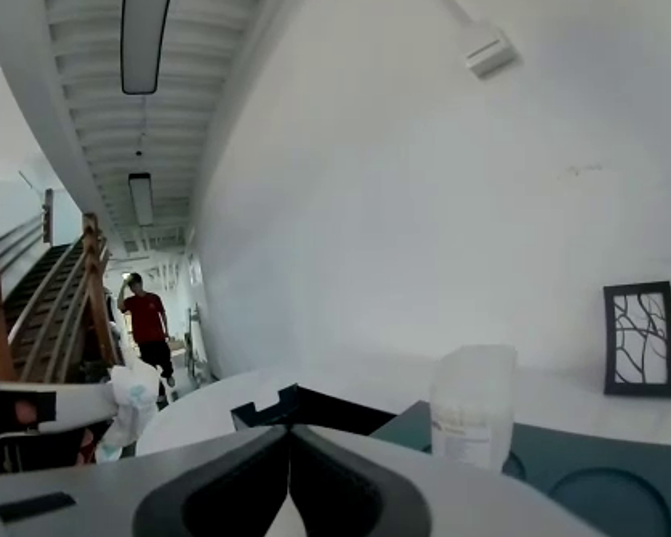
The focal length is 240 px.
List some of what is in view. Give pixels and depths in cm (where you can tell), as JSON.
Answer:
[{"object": "white bottle", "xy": [474, 407], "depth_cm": 10.0}, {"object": "long black box", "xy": [317, 407], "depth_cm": 35.1}, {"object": "teal tray", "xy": [614, 486]}]

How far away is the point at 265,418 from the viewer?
0.326 meters

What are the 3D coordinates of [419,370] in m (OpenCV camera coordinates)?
(0.192, 0.218, 0.506)

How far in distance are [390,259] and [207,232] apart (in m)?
2.087

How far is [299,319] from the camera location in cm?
98.4

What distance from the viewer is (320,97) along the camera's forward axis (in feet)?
2.452

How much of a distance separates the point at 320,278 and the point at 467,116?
2.028 ft

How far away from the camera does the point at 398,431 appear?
0.633ft

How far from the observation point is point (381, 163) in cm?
60.9

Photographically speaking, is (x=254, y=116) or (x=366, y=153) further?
(x=254, y=116)

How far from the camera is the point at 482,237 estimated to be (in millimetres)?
447

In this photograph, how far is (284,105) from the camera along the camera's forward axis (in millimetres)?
914

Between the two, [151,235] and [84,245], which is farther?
[151,235]

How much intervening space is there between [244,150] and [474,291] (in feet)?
4.371

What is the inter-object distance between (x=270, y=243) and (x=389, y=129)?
0.736m

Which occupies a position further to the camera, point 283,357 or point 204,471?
point 283,357

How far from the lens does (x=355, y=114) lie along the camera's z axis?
0.650 metres

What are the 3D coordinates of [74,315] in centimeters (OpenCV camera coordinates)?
(-217.9, 32.6, 131.4)
